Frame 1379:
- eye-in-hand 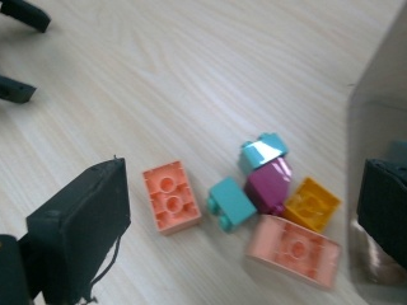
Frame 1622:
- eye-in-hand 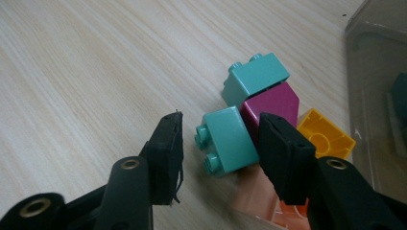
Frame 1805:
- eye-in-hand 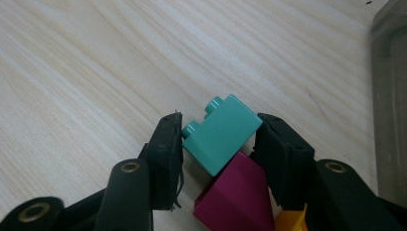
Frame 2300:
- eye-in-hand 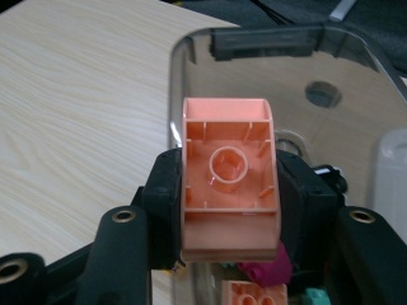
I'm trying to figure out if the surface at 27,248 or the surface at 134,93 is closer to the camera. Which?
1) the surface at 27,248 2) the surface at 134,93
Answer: 1)
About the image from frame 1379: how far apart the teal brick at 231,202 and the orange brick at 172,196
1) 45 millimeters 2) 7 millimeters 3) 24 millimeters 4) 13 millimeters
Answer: 1)
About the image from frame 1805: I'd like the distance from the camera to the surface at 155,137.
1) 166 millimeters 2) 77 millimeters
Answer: 2)
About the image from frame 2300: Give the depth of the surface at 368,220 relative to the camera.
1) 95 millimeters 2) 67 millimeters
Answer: 2)
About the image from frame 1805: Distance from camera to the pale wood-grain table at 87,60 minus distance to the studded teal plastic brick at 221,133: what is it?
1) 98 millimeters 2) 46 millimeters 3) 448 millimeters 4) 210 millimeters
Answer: 2)
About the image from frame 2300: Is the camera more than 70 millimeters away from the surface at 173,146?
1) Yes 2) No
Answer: 1)
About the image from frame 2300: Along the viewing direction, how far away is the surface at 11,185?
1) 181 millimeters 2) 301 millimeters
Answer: 2)
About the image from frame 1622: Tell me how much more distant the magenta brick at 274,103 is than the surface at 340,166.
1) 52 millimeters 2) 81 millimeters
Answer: 1)
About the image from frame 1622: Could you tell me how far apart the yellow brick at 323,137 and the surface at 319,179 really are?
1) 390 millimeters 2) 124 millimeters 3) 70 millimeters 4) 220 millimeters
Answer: 3)
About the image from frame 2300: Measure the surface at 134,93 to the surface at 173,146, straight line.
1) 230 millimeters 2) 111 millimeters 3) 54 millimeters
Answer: 1)
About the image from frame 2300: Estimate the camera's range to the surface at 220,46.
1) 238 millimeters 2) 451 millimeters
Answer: 1)
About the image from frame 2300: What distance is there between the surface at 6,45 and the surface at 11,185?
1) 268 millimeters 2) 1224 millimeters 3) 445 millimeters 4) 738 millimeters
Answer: 1)
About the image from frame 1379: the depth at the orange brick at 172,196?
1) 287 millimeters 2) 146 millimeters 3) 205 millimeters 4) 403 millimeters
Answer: 3)
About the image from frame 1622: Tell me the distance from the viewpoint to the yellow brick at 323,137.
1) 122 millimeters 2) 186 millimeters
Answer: 1)
